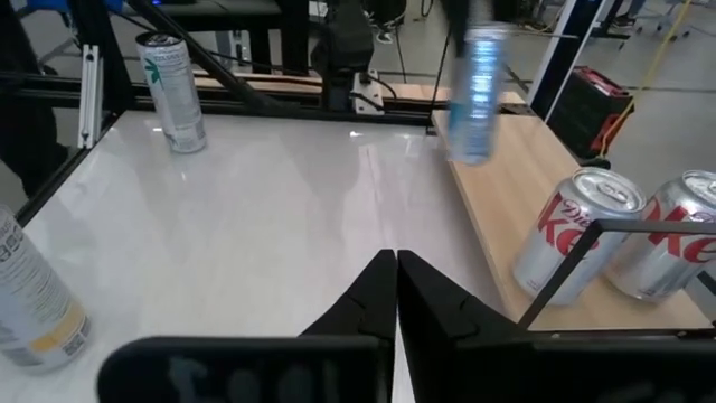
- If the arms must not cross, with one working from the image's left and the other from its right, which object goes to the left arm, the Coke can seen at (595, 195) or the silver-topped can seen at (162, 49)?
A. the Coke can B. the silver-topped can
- B.
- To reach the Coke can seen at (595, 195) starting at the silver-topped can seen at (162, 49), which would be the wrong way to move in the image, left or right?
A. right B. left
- B.
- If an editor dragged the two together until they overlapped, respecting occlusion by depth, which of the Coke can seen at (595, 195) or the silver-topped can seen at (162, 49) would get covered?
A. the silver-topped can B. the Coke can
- A.
